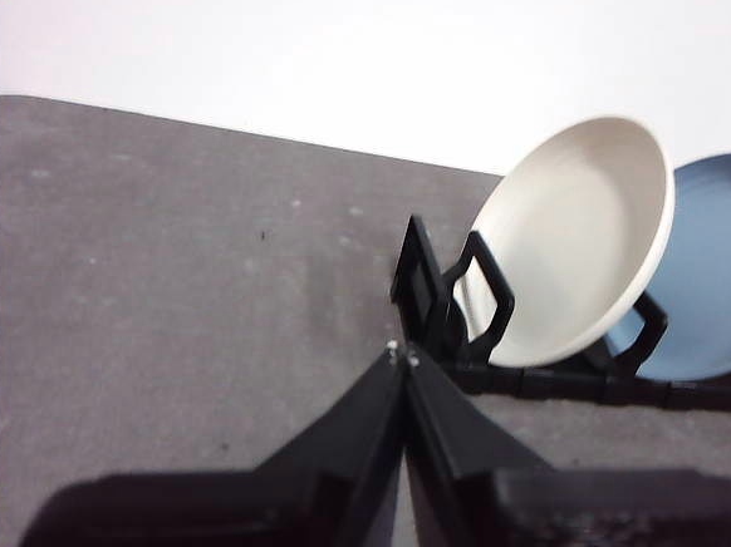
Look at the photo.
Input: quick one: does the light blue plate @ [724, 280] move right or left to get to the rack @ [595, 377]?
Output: left
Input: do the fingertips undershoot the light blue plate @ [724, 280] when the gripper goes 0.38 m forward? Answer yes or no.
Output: No.
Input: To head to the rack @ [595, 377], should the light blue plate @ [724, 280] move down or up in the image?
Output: down
